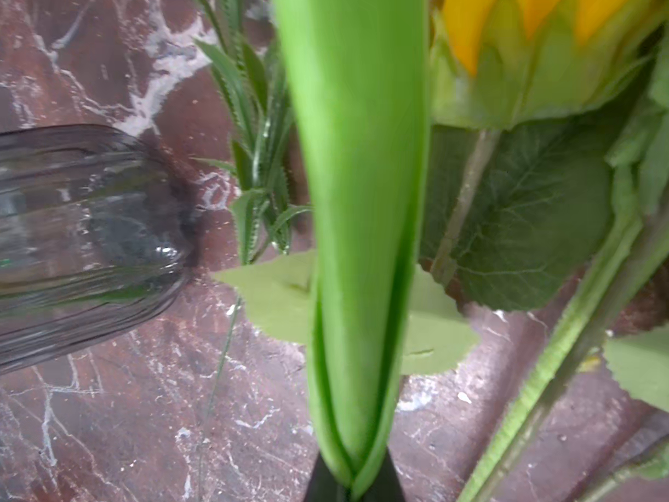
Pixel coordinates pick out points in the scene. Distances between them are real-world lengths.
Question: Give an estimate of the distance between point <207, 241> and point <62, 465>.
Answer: 0.290 metres

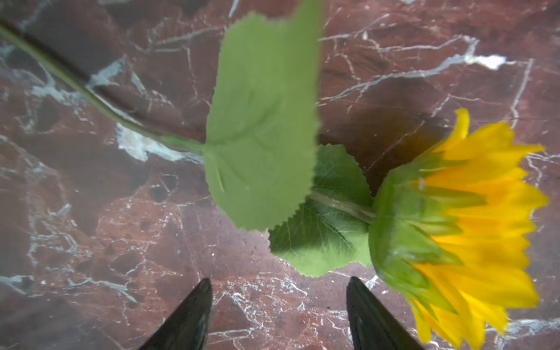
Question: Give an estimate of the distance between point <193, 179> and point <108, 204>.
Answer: 0.064 metres

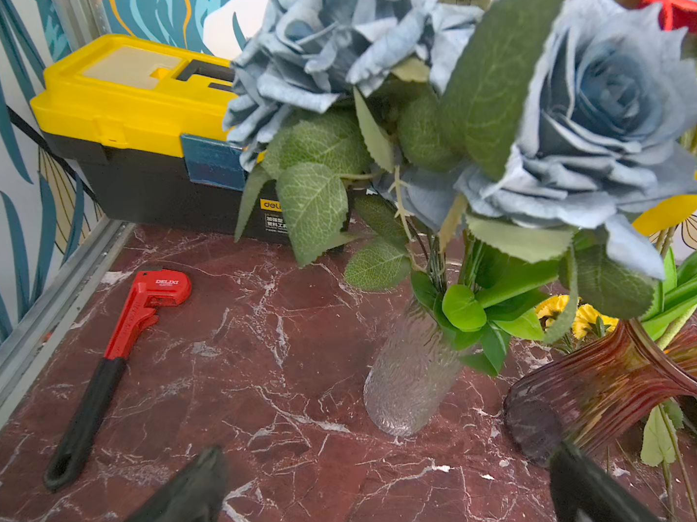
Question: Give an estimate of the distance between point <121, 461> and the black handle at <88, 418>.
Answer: 0.048 metres

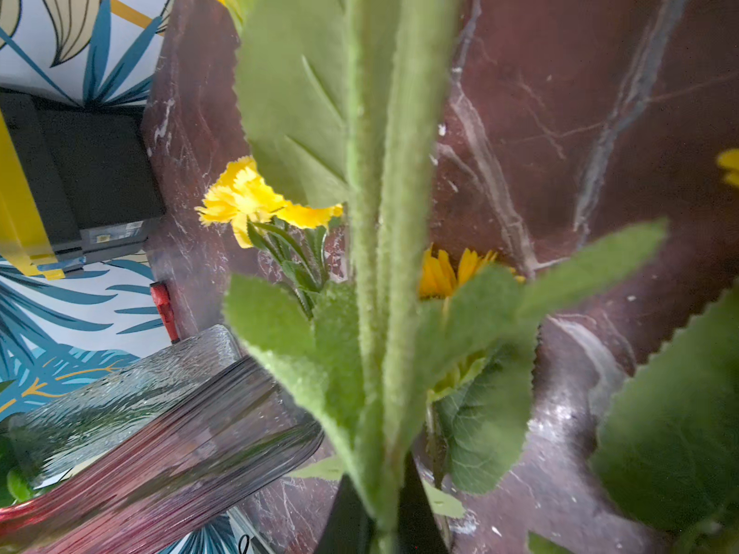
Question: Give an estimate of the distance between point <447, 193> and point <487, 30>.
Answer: 0.057 metres

